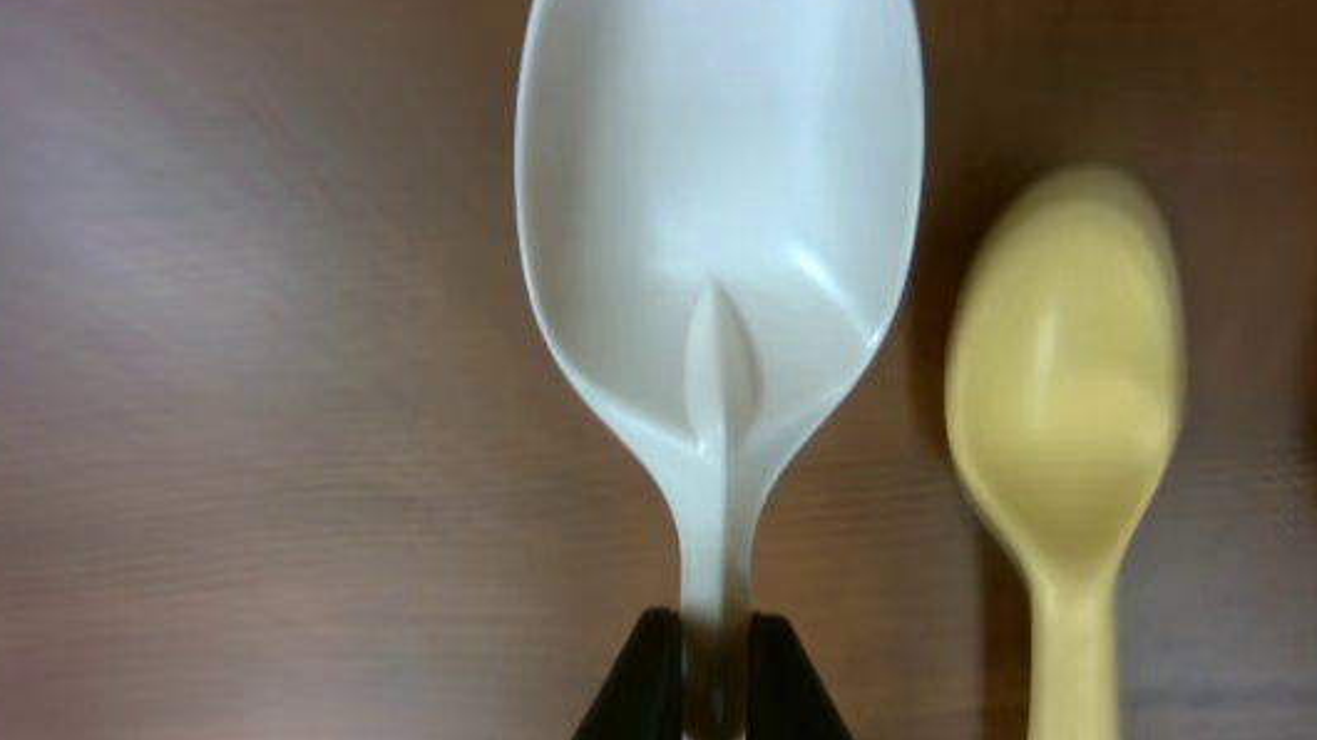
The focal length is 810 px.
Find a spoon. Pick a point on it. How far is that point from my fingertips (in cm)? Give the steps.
Where the fingertips would meet: pixel (711, 648), depth ≈ 9.5 cm
Spoon: pixel (1064, 358), depth ≈ 10.7 cm
Ahead = object depth - fingertip depth = 10.7 - 9.5 = 1.2 cm
Right of the fingertips ≈ 4.7 cm
Down from the fingertips ≈ -3.4 cm
Straight-line distance = √(ahead² + right² + down²) = √(1.2² + 4.7² + (-3.4)²) = 5.9 cm
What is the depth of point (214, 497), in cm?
13.6
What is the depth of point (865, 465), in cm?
12.9
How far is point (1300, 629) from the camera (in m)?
0.131
